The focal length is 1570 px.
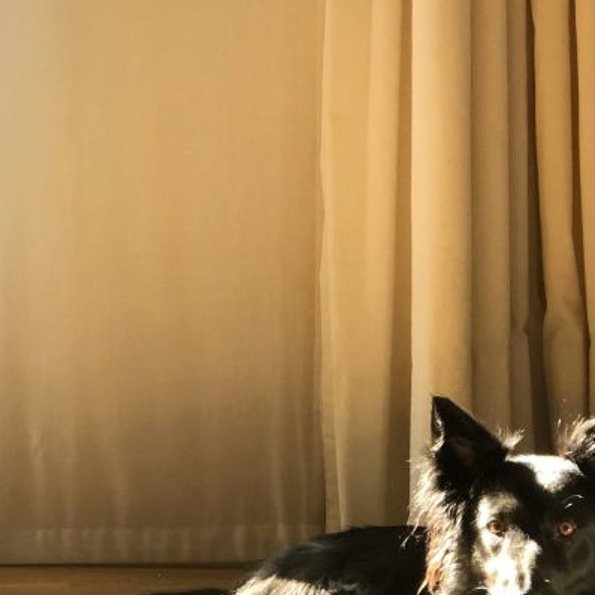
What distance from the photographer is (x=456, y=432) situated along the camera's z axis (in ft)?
7.66

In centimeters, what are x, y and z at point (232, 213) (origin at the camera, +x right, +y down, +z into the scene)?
(-14, -18, 329)

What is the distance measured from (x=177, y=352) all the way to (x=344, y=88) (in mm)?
653

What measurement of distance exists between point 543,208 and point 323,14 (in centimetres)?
60

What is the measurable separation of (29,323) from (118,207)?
31 cm

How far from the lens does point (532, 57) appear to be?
3133 millimetres

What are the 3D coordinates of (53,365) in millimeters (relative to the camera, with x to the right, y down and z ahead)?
(-514, 143, 3288)

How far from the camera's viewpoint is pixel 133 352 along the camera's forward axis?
3.31 metres

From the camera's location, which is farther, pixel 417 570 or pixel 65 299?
pixel 65 299

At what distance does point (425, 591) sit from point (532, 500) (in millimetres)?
407

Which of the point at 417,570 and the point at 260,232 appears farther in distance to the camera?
the point at 260,232

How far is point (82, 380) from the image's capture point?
3.30 metres

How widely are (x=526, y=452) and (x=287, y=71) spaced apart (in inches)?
36.5

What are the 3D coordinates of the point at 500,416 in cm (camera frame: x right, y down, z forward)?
(40, 24, 312)

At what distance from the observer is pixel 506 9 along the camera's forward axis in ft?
10.0

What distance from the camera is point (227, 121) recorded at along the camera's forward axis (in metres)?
3.27

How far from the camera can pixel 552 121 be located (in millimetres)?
3094

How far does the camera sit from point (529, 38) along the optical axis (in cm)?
314

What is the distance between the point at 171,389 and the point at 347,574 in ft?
2.61

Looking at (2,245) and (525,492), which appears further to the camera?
(2,245)

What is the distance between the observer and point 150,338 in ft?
10.9
